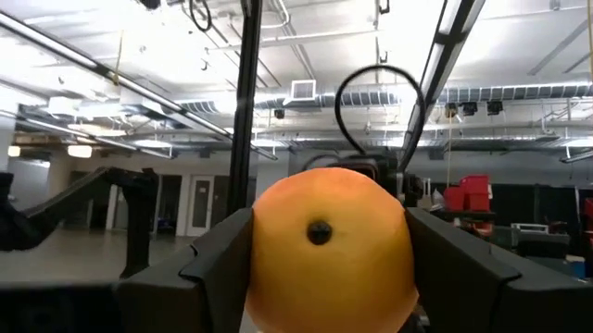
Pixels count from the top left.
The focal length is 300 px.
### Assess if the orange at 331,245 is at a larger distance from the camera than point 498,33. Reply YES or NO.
NO

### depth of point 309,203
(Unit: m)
0.091 m

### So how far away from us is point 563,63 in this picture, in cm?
320.9 cm

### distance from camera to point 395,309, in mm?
85 mm

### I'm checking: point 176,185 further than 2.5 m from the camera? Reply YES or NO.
YES

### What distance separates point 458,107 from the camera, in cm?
391.9 cm

